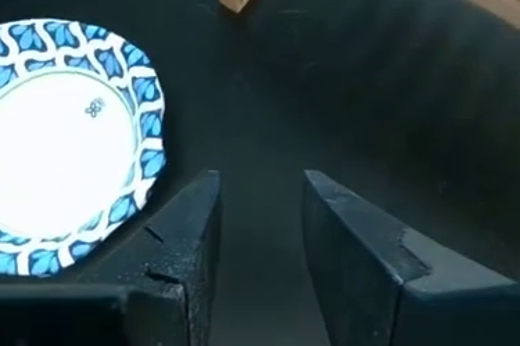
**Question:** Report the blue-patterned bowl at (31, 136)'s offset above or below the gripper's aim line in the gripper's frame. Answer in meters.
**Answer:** Move 0.080 m down.

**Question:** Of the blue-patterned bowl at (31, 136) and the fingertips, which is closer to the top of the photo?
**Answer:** The blue-patterned bowl at (31, 136) is closer to the top edge than the fingertips.

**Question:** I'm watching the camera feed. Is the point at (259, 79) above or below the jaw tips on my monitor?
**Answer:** In the camera image, the point at (259, 79) is above the jaw tips.

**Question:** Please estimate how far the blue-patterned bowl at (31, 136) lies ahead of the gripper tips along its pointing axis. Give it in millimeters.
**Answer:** 224 mm or so.

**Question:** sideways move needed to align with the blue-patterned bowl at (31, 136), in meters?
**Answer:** Something like 0.164 m left.

